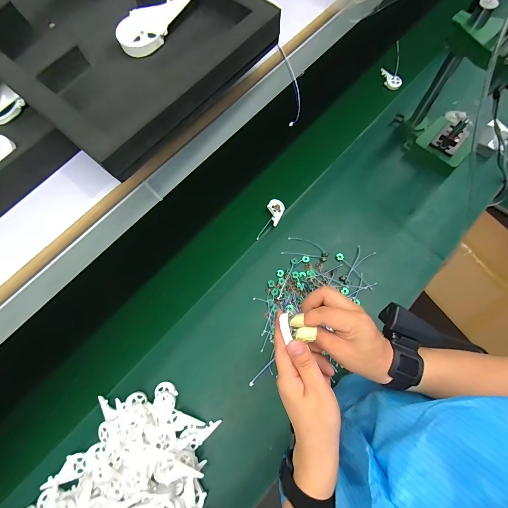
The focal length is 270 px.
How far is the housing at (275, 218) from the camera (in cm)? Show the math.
Endpoints: (271, 199), (258, 240)
Physical size ≈ 11.5 cm
Size in pixels = sqrt((271 - 258)^2 + (240 - 199)^2) = 43 px
Depth = focal length * physical size / size in pixels = 270 * 11.5 / 43 = 72.2 cm
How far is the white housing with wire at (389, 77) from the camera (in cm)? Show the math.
Endpoints: (395, 41), (399, 88)
Physical size ≈ 15.1 cm
Size in pixels = sqrt((399 - 395)^2 + (88 - 41)^2) = 47 px
Depth = focal length * physical size / size in pixels = 270 * 15.1 / 47 = 86.7 cm
